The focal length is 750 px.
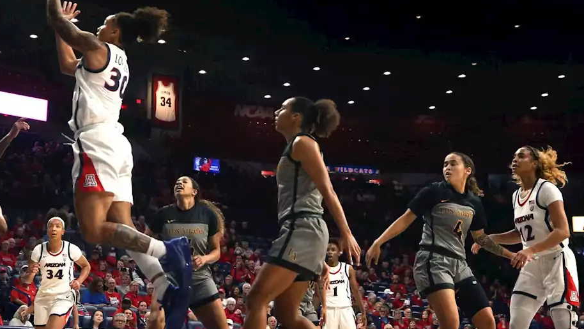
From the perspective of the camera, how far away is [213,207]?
8.03 m

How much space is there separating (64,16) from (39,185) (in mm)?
17697

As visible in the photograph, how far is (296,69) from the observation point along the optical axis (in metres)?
29.0

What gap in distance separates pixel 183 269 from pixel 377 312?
13.5 meters

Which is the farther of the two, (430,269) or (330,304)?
(330,304)

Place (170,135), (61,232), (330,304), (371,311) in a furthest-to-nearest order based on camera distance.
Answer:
(170,135), (371,311), (330,304), (61,232)

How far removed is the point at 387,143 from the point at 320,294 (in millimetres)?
23901

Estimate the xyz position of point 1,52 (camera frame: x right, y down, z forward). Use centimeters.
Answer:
(-981, -377, 2501)

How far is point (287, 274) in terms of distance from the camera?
17.4ft

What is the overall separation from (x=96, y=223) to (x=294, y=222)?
142cm

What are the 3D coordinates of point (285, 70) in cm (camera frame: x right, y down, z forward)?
(-26, -362, 2905)

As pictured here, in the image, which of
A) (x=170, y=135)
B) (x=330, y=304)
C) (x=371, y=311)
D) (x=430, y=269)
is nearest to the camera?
(x=430, y=269)

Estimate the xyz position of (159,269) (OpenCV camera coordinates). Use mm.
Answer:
(-942, 747, 5312)

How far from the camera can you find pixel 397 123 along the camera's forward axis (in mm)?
34027

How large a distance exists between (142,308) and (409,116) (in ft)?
71.8

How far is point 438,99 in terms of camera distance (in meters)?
32.3

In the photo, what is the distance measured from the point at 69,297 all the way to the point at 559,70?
2419 centimetres

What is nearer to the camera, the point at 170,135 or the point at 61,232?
the point at 61,232

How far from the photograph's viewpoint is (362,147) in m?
34.1

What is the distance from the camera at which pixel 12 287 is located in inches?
520

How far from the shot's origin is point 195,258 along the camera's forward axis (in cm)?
669

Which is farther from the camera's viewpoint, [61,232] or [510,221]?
[510,221]

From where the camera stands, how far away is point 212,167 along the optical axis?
3028cm
